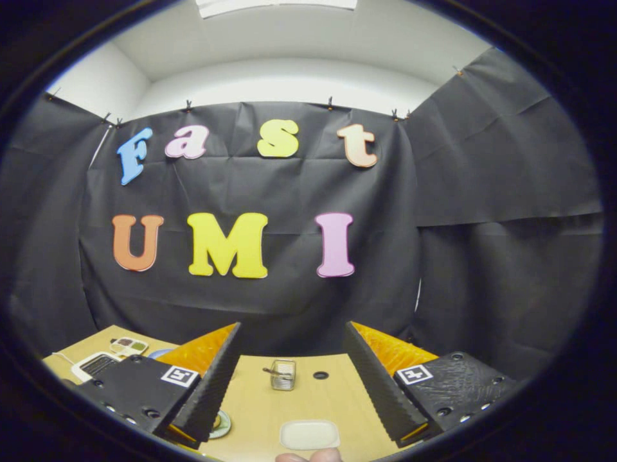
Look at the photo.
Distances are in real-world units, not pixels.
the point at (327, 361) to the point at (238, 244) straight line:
676 millimetres
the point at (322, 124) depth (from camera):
929 millimetres
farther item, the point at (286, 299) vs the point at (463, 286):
the point at (286, 299)
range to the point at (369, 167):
916 millimetres
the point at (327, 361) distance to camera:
669 millimetres
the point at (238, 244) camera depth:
839 millimetres
